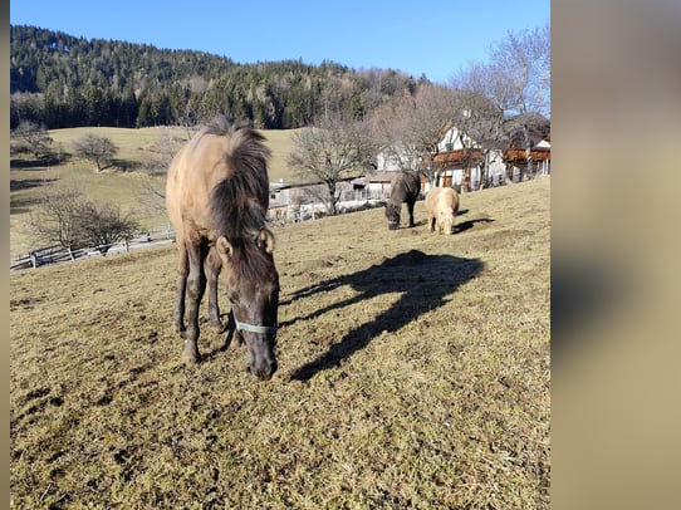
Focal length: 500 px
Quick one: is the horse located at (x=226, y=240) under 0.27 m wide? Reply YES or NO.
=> NO
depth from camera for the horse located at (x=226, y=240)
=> roughly 2381 mm
